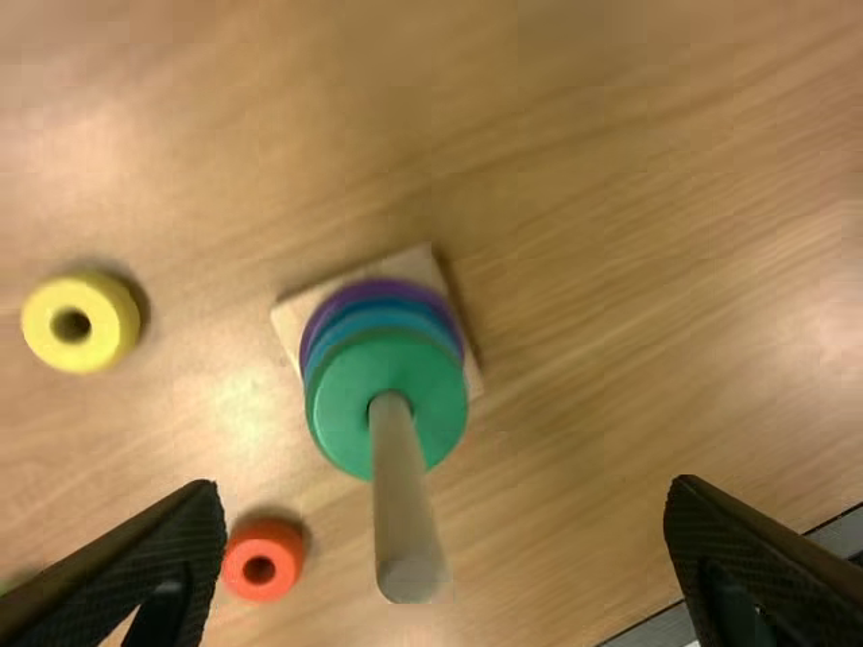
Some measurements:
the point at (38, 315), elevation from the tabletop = 1.9 centimetres
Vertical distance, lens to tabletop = 27.6 centimetres
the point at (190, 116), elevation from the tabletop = 0.0 centimetres
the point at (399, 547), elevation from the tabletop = 18.4 centimetres
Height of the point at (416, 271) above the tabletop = 2.1 centimetres
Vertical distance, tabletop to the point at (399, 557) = 18.6 centimetres
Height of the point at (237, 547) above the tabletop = 1.9 centimetres
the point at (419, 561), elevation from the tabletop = 18.7 centimetres
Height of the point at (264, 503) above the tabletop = 0.0 centimetres
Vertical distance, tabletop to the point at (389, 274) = 2.2 centimetres
